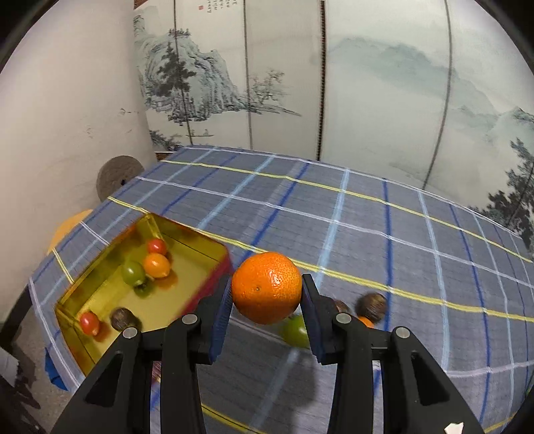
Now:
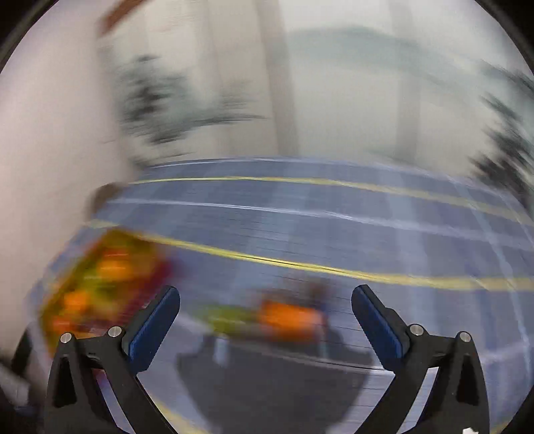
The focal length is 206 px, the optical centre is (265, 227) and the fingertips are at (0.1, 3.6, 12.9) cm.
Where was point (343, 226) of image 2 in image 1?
[382, 243]
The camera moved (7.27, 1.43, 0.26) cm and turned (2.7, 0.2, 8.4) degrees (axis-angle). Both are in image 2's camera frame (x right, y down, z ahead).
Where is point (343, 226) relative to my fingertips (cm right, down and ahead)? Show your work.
Same point in image 1: (382, 243)
Lens distortion: too large to triangulate
Depth by eye ≈ 29.0 cm
Right of the camera ≈ 11.5 cm
Down from the camera ≈ -0.1 cm
Offset = (right, down, depth) - fingertips = (11.5, -0.1, 29.0) - (0.1, 3.6, 12.9) = (11.4, -3.7, 16.1) cm
Between the fingers? no
